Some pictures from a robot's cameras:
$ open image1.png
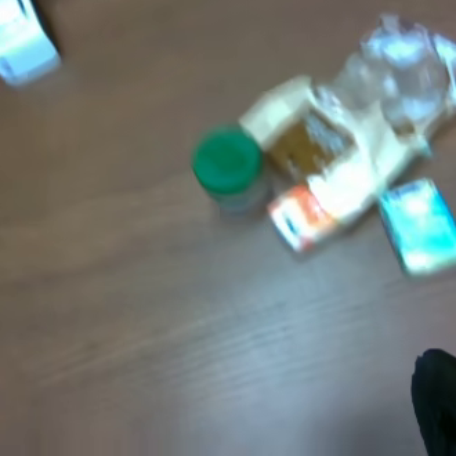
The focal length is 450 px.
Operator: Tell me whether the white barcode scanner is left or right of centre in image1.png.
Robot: left
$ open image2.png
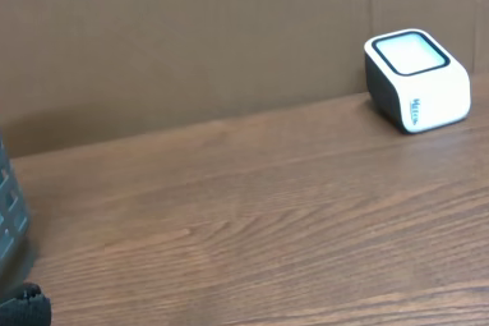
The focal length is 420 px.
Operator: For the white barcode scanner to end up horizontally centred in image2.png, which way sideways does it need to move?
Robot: left
